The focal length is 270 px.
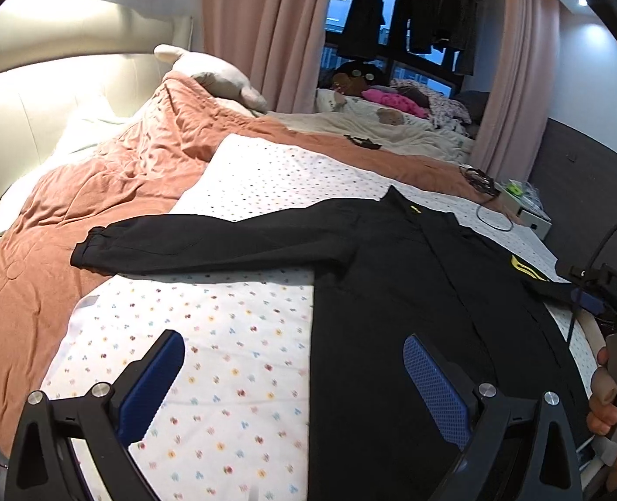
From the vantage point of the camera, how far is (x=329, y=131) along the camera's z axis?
1103mm

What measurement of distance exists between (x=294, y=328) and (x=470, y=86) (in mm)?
2640

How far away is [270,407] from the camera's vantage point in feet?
0.766

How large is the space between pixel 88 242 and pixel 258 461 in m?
0.423

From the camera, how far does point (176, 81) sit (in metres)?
0.672

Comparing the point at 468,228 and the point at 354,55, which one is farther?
the point at 354,55

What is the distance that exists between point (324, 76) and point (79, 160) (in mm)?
1782

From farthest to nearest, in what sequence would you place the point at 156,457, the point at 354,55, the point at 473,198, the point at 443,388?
1. the point at 354,55
2. the point at 473,198
3. the point at 156,457
4. the point at 443,388

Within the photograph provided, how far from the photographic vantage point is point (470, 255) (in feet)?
1.849

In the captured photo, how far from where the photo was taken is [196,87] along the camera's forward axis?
711 millimetres

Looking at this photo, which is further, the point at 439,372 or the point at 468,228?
the point at 468,228

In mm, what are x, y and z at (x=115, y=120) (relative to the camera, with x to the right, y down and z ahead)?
(-653, -460, 673)

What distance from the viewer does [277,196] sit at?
25.54 inches

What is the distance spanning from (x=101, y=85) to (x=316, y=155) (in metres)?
0.853

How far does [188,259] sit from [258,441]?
26.5 centimetres

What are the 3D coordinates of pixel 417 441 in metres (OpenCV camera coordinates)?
(0.121, 0.202, 0.219)

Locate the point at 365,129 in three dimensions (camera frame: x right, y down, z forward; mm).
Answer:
(278, -577, 1184)

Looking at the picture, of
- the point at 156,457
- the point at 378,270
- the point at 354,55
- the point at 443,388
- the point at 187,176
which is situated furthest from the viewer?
the point at 354,55

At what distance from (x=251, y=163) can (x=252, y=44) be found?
3.617 feet

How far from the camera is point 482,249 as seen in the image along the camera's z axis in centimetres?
60.6

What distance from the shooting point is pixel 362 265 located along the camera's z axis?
1.470ft

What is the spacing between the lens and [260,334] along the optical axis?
304mm

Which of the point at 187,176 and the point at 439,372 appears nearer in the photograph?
the point at 439,372
